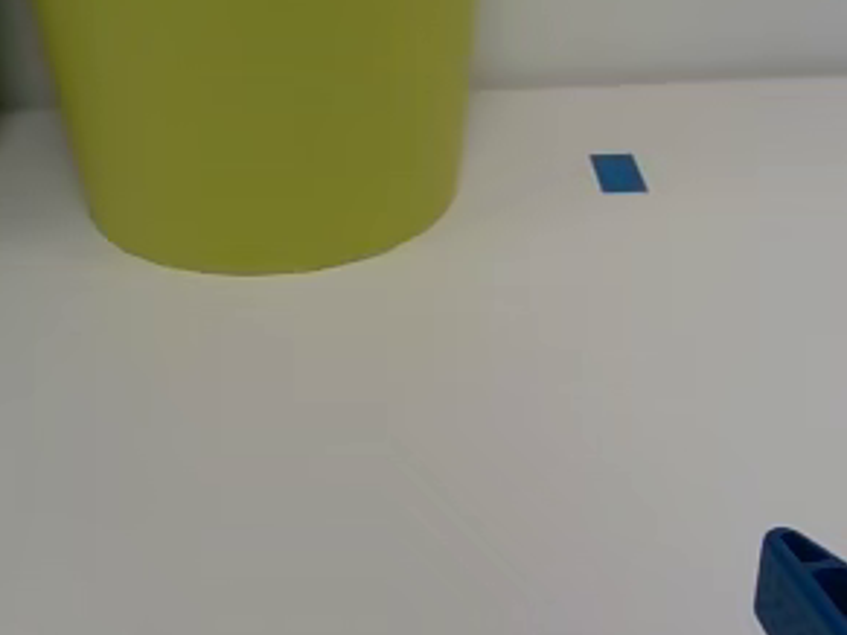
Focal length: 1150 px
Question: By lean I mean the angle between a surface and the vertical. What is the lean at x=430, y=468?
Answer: 90°

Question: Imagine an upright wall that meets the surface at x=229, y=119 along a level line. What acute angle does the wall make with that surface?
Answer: 5°

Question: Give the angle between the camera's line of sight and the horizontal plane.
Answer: 32°

